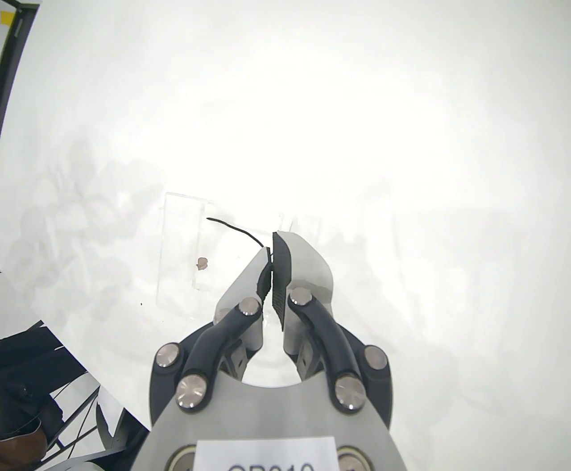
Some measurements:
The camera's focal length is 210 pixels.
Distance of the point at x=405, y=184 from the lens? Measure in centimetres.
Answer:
15.5 centimetres
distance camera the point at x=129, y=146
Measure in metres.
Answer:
0.220 metres
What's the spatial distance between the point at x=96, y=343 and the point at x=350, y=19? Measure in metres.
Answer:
0.436 metres
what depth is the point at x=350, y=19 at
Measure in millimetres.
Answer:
157 millimetres
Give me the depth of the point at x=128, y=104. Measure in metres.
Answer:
0.217 metres
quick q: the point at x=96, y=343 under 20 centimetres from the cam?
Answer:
No
